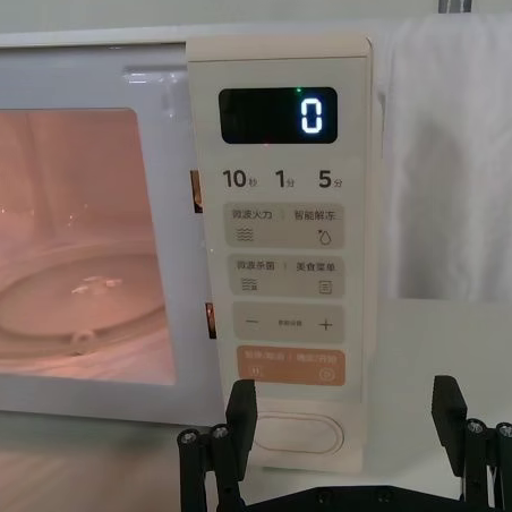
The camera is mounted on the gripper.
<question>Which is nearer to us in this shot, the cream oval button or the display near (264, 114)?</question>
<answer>the display</answer>
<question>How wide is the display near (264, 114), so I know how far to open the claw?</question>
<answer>0.024 m</answer>
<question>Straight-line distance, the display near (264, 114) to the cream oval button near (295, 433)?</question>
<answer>0.178 m</answer>
